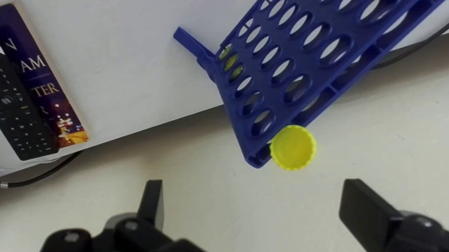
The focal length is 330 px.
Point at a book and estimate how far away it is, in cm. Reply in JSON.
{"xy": [34, 65], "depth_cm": 40.3}
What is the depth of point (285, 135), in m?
0.234
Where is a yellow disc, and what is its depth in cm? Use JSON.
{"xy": [293, 148], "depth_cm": 23.1}
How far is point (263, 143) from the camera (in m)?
0.239
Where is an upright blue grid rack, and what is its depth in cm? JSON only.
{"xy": [244, 122], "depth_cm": 27.0}
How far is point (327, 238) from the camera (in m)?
0.343
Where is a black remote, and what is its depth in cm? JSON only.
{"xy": [6, 99], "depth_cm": 39.7}
